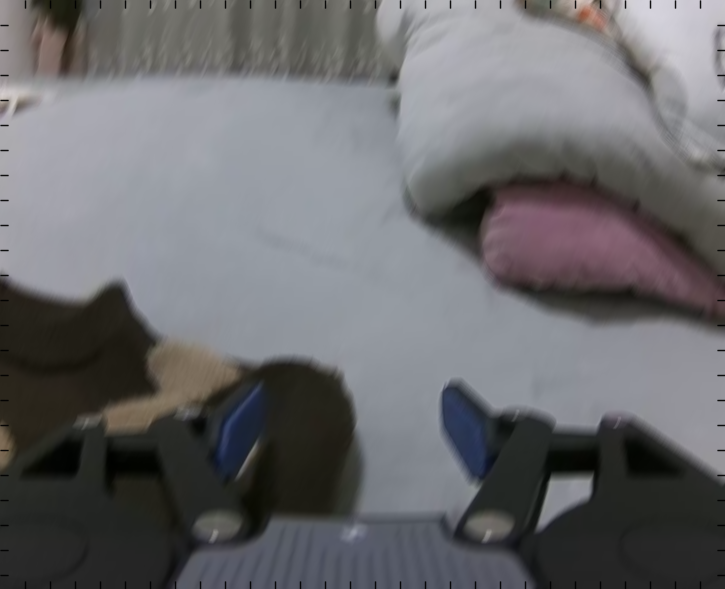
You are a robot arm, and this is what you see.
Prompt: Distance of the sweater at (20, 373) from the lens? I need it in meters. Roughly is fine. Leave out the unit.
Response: 0.20

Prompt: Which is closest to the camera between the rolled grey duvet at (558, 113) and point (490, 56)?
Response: rolled grey duvet at (558, 113)

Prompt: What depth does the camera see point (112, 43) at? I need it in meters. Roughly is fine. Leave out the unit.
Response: 1.92

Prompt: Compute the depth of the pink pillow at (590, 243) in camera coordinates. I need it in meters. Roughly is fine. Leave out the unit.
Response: 0.31

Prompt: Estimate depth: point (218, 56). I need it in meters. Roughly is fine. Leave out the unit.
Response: 1.98

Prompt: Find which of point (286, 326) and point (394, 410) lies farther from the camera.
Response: point (286, 326)

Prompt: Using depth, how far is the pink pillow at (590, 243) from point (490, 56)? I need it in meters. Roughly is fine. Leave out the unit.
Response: 0.20

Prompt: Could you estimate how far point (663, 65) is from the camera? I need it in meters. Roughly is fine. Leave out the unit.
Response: 0.30

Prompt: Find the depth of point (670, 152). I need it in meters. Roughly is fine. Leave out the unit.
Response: 0.28

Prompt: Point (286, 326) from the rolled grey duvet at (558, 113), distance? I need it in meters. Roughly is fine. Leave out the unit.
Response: 0.26

